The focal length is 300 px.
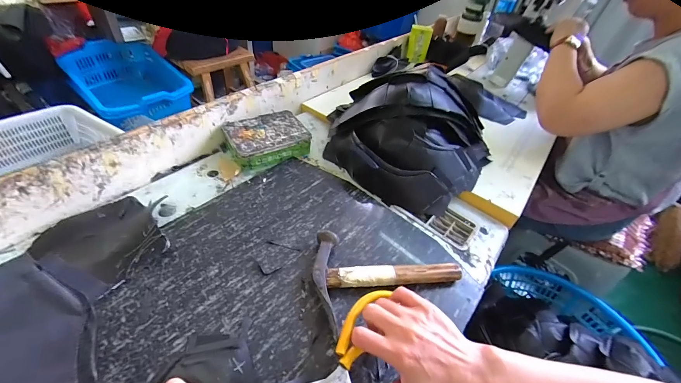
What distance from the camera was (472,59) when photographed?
115.7cm

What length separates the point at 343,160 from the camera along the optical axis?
0.609 m

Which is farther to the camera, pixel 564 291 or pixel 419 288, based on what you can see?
pixel 564 291

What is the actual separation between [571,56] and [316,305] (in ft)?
2.634

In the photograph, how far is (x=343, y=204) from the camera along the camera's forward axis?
0.511m

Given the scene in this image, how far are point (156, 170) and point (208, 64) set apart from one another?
117.3 centimetres

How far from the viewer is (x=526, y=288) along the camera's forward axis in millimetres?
1044

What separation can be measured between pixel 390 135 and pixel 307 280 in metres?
0.300

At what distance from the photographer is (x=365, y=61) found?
0.913 m

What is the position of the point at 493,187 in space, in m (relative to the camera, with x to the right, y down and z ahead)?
(0.314, -0.008, 0.609)

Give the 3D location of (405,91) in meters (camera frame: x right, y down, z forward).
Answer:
(0.118, -0.183, 0.541)

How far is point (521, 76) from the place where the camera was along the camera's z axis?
1.057 metres

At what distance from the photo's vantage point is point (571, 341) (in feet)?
2.559

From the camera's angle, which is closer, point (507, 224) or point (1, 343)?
point (1, 343)

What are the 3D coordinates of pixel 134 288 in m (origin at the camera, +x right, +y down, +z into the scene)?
(-0.253, 0.120, 0.364)

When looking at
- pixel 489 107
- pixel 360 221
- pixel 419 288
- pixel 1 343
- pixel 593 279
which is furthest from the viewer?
pixel 593 279

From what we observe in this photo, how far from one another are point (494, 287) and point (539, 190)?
1.160 ft

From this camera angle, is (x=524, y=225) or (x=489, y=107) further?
(x=524, y=225)

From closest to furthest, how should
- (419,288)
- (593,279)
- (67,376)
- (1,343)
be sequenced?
(1,343)
(67,376)
(419,288)
(593,279)

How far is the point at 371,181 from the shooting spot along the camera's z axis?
1.788 ft

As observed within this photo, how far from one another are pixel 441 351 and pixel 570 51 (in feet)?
2.568

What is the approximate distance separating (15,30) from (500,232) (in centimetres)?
175.0

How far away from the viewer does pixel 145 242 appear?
15.51 inches
